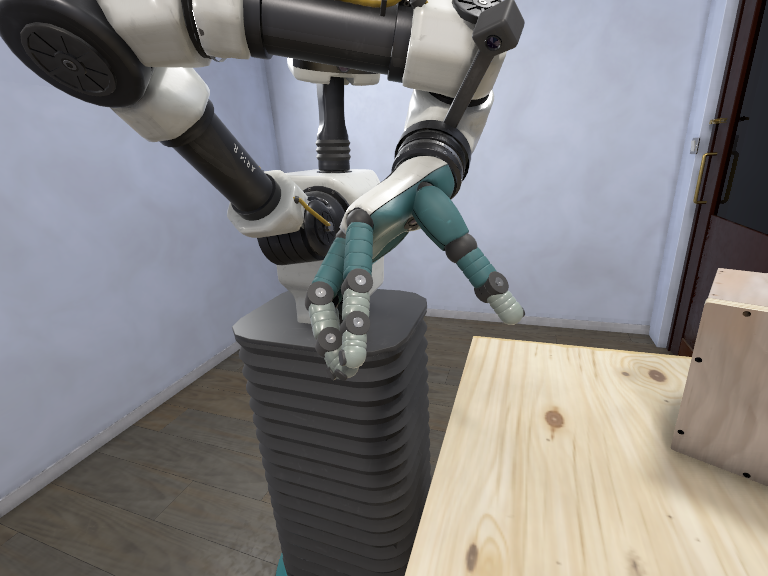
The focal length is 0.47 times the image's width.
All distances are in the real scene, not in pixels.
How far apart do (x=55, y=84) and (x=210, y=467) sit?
181.3cm

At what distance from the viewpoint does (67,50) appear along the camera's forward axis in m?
0.278

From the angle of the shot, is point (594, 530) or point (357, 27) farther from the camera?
point (594, 530)

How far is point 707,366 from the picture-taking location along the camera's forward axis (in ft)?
1.421

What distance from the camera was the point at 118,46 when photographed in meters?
0.277

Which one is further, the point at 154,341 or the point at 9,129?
the point at 154,341

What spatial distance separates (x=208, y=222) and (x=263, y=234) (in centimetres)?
224.9

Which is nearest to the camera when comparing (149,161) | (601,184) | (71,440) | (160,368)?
(71,440)

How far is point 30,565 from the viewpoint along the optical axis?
1346mm

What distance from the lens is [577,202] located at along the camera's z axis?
2516mm

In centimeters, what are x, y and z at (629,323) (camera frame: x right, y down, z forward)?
(174.1, 25.2, 266.0)

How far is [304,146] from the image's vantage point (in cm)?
304.3

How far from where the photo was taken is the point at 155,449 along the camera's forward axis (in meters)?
1.865

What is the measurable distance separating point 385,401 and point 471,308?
7.910 ft

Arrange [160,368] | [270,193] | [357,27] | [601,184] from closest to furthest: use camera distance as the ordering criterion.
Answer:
[357,27] → [270,193] → [160,368] → [601,184]

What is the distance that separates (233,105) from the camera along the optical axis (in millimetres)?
2643

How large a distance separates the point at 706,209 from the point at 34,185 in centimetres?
327.1

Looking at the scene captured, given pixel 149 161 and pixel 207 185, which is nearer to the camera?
pixel 149 161

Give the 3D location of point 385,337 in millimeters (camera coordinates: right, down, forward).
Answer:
(3, 94, 713)

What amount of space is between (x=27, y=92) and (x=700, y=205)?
3321 millimetres

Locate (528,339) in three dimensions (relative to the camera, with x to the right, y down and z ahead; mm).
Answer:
(1032, 368, 2679)

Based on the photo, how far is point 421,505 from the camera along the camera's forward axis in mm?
961

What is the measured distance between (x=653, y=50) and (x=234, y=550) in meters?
3.187
